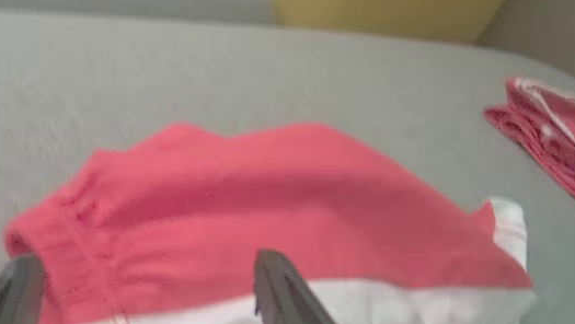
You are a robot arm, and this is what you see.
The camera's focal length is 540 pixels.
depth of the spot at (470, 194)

14.4 inches.

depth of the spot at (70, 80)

12.1 inches.

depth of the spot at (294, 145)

7.7 inches.

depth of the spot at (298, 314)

3.5 inches.

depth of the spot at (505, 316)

8.9 inches.

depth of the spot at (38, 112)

10.6 inches.

